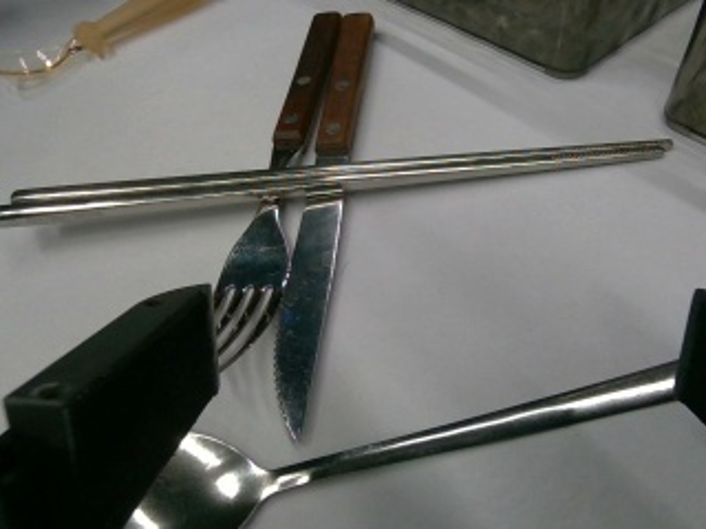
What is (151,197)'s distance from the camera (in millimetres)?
179

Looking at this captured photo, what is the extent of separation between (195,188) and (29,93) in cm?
15.8

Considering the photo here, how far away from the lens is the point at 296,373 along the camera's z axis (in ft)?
0.445

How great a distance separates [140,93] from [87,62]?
0.190 ft

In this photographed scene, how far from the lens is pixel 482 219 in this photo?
0.160m

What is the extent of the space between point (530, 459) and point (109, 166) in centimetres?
20.1

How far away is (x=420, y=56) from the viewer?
226 millimetres

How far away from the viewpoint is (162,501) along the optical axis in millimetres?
115

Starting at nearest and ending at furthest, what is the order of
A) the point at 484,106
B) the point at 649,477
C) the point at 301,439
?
the point at 649,477 < the point at 301,439 < the point at 484,106

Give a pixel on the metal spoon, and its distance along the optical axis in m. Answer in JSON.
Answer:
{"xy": [426, 435], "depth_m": 0.121}

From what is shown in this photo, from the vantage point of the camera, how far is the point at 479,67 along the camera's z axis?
21.2cm

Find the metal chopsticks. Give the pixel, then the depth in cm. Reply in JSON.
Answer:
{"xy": [327, 175], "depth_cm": 17.6}

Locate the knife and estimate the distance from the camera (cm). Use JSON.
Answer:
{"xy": [309, 274], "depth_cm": 15.5}

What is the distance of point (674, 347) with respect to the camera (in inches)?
4.79

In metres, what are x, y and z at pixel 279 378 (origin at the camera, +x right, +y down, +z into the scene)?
(-0.020, 0.032, 0.136)

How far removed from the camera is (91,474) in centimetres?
6.0

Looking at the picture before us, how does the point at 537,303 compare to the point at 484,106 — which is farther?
the point at 484,106

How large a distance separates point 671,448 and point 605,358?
2.6 cm

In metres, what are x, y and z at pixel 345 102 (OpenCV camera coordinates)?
(-0.003, -0.066, 0.196)
